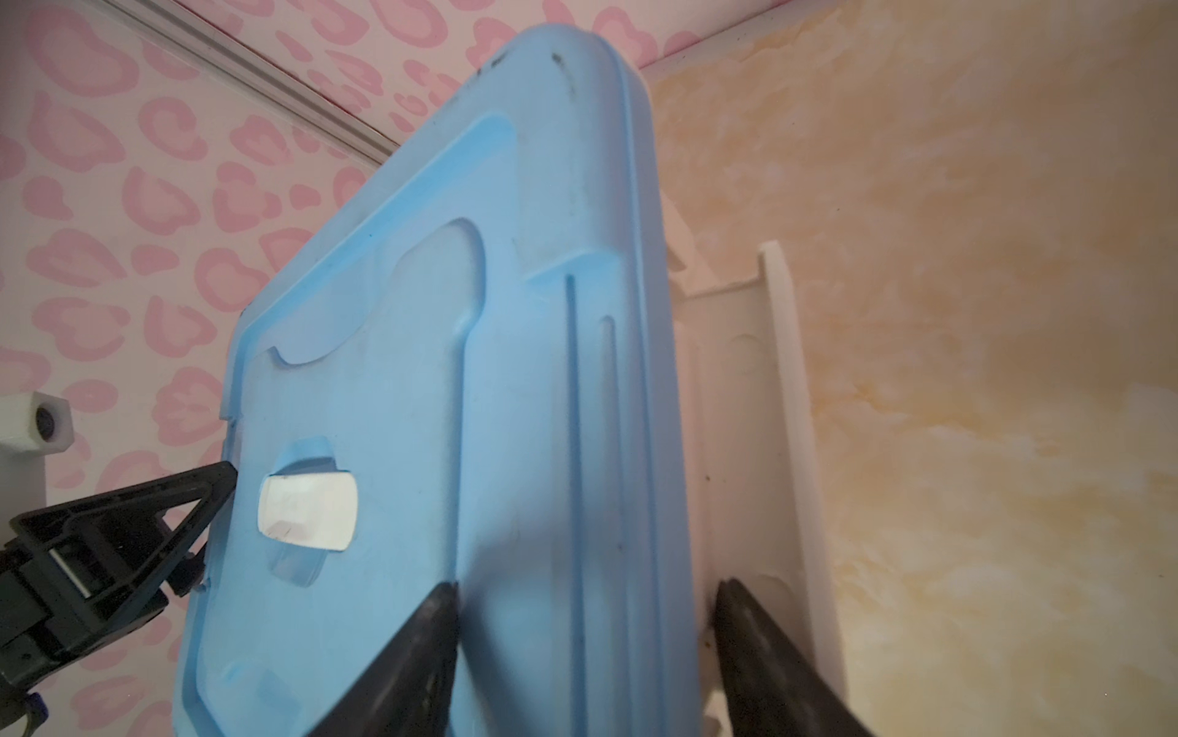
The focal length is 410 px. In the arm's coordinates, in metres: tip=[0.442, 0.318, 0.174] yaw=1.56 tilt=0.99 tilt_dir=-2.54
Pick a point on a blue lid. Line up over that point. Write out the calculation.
Blue lid: at (451, 354)
Where the gripper would land: (581, 605)
Gap right in the image ≈ -0.028 m
Gap up in the image ≈ 0.058 m
Image right, in the arm's axes = (cos(yaw), sin(yaw)) = (cos(1.56), sin(1.56)) = (0.011, 1.000)
Image up, in the arm's axes = (-sin(yaw), cos(yaw)) = (-1.000, 0.011)
Move = gap right * image right + gap up * image up = -0.028 * (0.011, 1.000) + 0.058 * (-1.000, 0.011) = (-0.058, -0.027) m
Target = tip + move = (0.442, 0.318) + (-0.058, -0.027) = (0.384, 0.291) m
Distance to move = sqrt((-0.058)^2 + (-0.027)^2) = 0.064 m
Lined up before the move (within 0.02 m)? 0.064 >= 0.02, so no
